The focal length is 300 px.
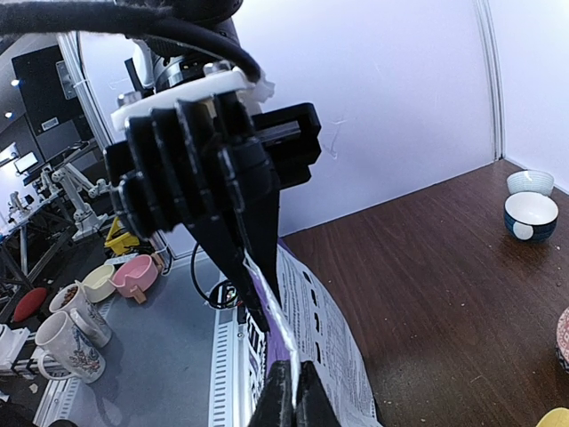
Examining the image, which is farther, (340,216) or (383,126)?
(340,216)

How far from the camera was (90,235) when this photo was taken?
114.0 cm

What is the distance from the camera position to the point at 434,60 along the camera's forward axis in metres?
0.627

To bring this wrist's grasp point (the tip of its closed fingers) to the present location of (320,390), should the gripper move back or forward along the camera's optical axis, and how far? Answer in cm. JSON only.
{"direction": "back", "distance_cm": 2.1}

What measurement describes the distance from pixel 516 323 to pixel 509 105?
0.616 m

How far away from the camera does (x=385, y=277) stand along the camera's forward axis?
1.682ft

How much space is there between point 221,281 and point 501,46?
3.028 feet

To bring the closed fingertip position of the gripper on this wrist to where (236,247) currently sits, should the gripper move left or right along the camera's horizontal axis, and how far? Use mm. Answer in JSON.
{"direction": "left", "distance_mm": 26}

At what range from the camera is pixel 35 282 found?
100.76 inches

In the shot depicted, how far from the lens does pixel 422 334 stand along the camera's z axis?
388 millimetres

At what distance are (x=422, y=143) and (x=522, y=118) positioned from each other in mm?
304

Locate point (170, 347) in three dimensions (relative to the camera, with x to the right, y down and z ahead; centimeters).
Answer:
(-22.7, 26.0, 50.8)

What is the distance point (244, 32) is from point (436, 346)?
683 millimetres

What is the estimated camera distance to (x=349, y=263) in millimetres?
577

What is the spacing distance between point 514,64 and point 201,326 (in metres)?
0.957

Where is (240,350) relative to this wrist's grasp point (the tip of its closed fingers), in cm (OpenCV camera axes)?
(-8.3, 17.9, 37.4)

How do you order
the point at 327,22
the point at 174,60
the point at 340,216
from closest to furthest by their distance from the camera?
the point at 174,60, the point at 327,22, the point at 340,216

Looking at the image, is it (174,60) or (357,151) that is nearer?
(174,60)

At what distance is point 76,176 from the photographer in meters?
1.069

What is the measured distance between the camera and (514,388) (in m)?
0.259

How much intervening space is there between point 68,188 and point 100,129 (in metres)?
0.679

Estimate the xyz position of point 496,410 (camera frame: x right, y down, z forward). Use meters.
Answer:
(0.249, 0.239, 0.247)

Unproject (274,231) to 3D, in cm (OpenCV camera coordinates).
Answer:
(-0.7, 0.9, 13.8)

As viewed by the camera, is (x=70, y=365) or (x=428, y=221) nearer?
(x=70, y=365)

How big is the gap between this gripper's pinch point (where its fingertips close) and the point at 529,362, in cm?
39.2

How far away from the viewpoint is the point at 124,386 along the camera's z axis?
1.441 ft

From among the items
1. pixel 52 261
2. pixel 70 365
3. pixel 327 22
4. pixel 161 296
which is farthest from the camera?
pixel 52 261
